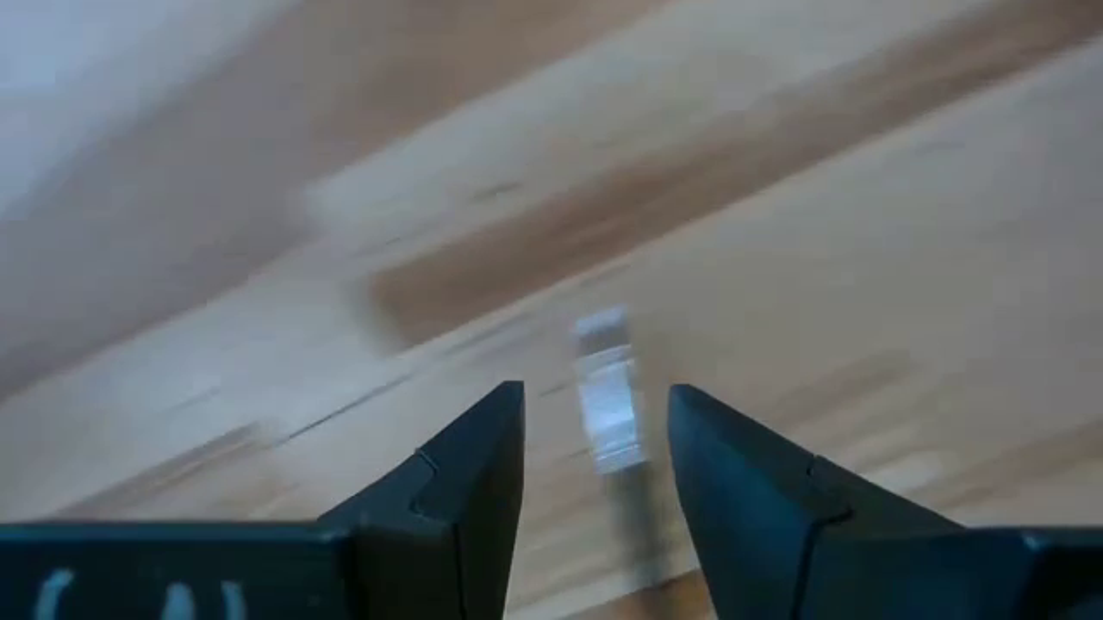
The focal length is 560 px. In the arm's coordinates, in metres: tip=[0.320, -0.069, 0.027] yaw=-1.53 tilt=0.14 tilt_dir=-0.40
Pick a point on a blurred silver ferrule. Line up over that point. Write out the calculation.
Blurred silver ferrule: pixel (604, 405)
Spot straight below the gripper: (592, 371)
Gap right in the picture ~ 0.003 m
Gap up in the picture ~ -0.008 m
Picture right, in the arm's axes = (cos(yaw), sin(yaw)) = (cos(-1.53), sin(-1.53)) = (0.041, -0.999)
Picture up, in the arm's axes = (-sin(yaw), cos(yaw)) = (0.999, 0.041)
Move = gap right * picture right + gap up * picture up = 0.003 * (0.041, -0.999) + (-0.008) * (0.999, 0.041) = (-0.008, -0.003) m
Target = tip + move = (0.320, -0.069) + (-0.008, -0.003) = (0.312, -0.072) m
Distance to move = sqrt((-0.008)**2 + (-0.003)**2) = 0.009 m
Already lined up (within 0.02 m)? 0.009 < 0.02, so yes
